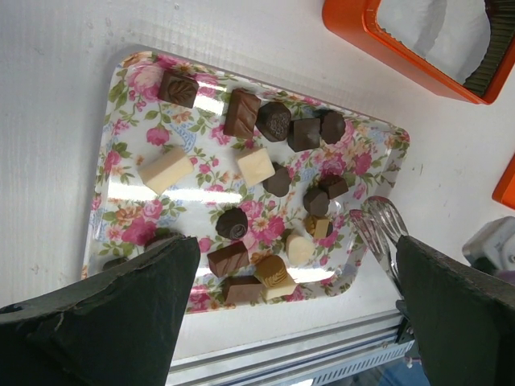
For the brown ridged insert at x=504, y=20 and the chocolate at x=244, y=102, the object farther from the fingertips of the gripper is the brown ridged insert.
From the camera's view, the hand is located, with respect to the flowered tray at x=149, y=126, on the right.
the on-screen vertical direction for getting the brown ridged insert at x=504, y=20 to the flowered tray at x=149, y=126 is down
